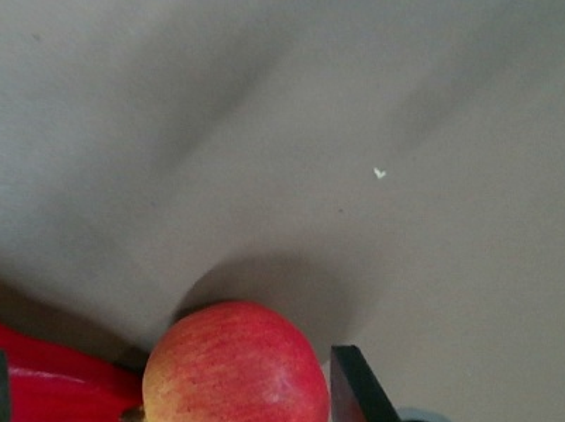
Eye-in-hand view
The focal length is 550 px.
gap between jaw tips and the red chili pepper at (x=50, y=384)? (in inches) about 3.8 inches
